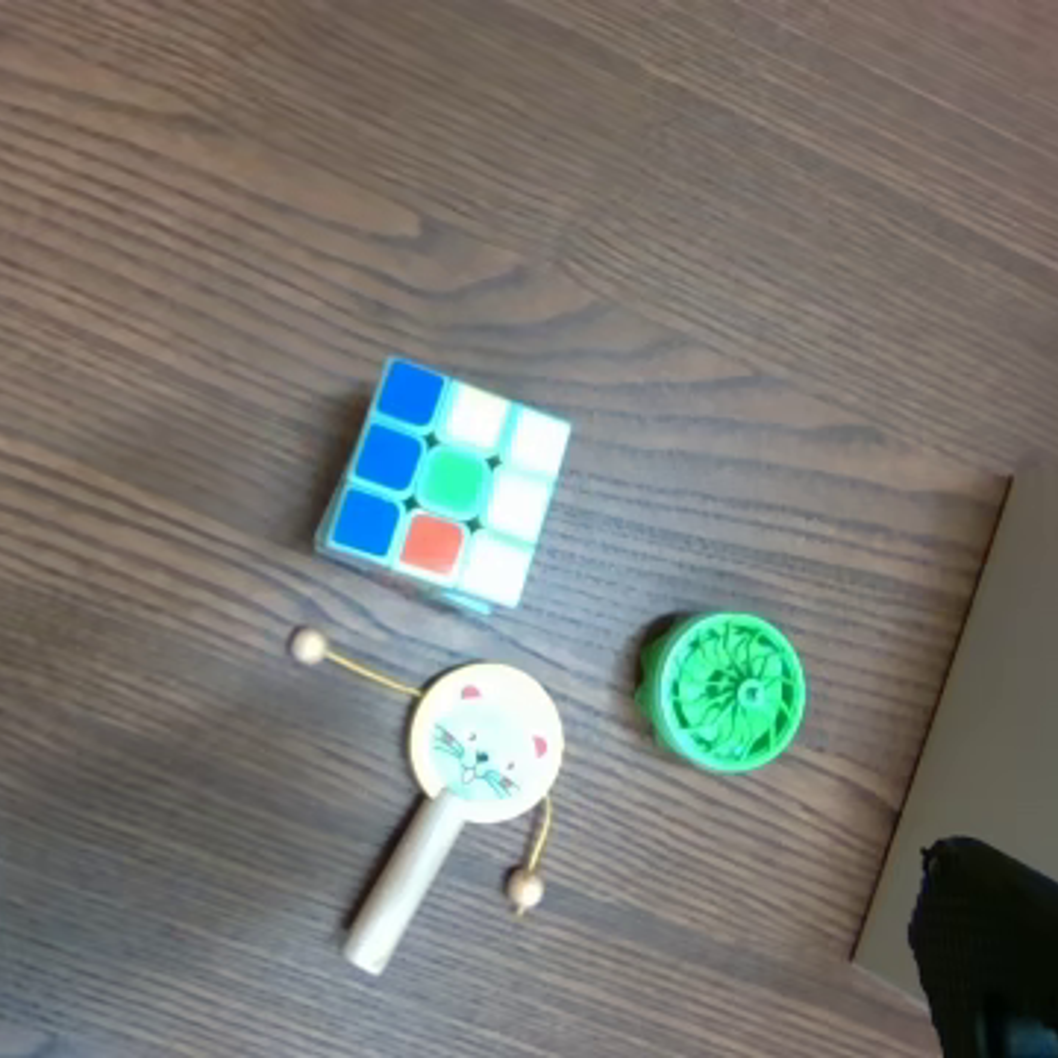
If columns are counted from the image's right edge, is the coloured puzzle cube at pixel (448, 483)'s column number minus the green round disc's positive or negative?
Positive.
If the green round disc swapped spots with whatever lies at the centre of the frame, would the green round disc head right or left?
Left.
